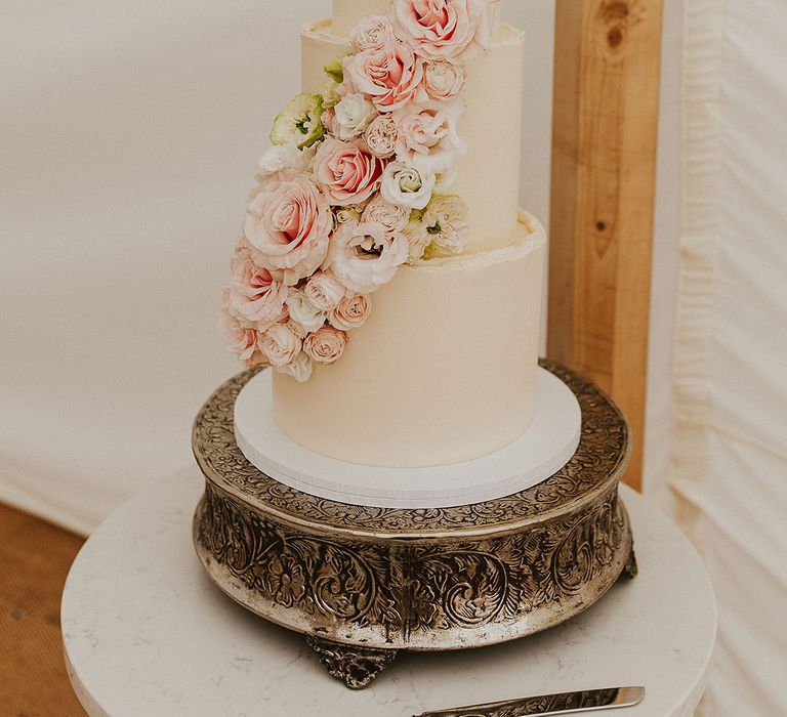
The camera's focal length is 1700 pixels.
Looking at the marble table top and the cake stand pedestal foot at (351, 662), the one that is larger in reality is the marble table top.
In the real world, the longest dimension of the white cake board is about 0.30 m.
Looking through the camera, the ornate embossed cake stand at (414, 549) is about 1.49 m away.
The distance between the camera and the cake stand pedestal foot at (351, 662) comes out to 1.51 m.
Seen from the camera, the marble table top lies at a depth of 1.54 m.
